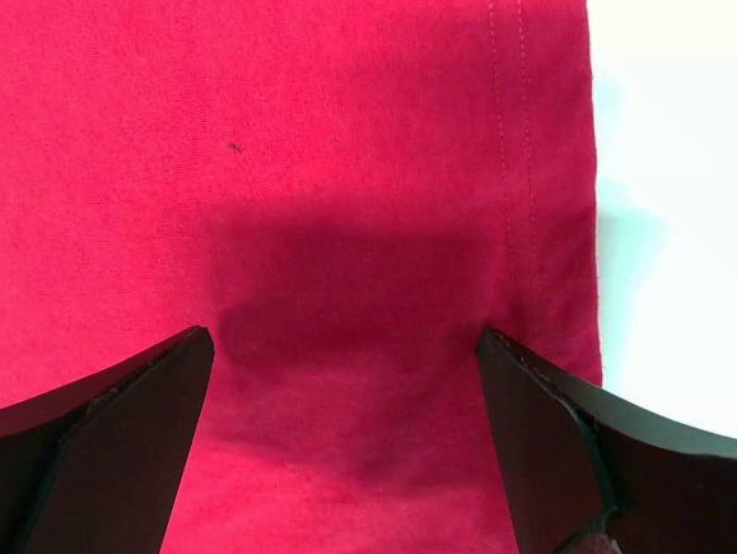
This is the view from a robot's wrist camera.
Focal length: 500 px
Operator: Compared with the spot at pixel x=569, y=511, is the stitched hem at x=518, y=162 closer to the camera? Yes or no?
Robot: No
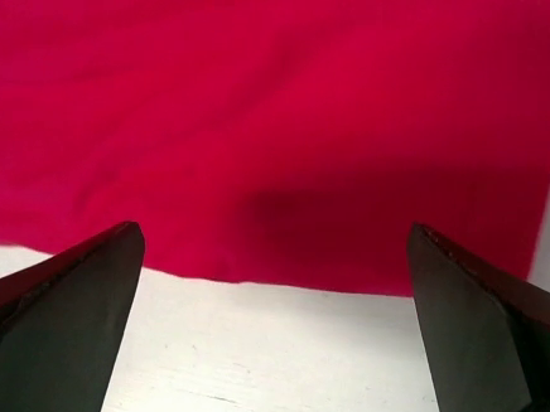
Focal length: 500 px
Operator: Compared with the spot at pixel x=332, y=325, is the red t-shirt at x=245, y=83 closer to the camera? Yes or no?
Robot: Yes
